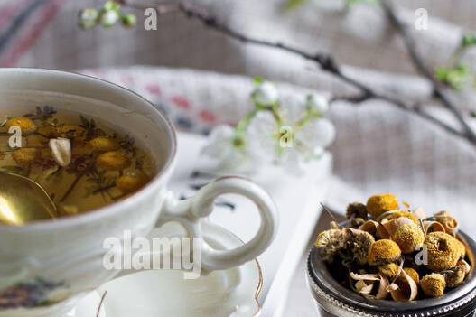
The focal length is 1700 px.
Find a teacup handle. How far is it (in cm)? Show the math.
Location: (202, 209)
Opposite edges: (163, 209), (275, 228)
Size in the image = √((275 - 163)² + (228 - 209)²) = 114 px
True size ≈ 3.3 cm
Distance from the camera = focal length · true size / size in the image = 1700 · 3.3 / 114 = 49.2 cm
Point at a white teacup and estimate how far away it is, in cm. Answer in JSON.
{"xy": [36, 254], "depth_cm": 45.1}
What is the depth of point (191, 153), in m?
0.61
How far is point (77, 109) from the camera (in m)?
0.52
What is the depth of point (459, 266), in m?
0.51
